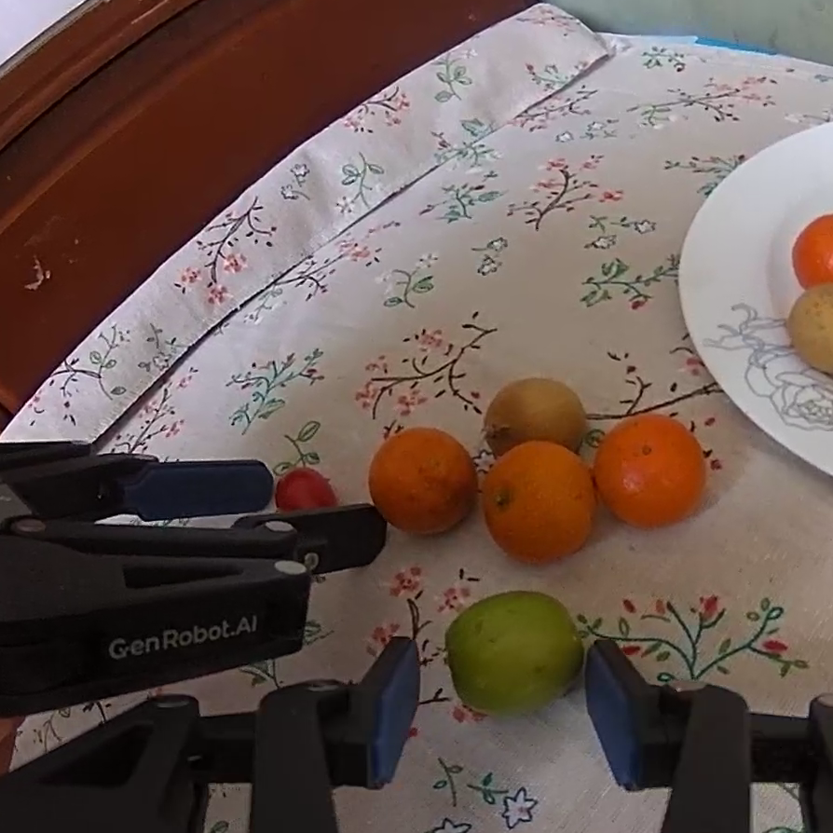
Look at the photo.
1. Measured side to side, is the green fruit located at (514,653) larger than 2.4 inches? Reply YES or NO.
NO.
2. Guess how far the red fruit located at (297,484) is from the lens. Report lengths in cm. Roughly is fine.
23 centimeters.
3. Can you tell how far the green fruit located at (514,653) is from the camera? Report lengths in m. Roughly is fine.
0.16 meters.
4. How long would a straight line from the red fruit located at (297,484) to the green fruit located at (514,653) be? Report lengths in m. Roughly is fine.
0.11 meters.
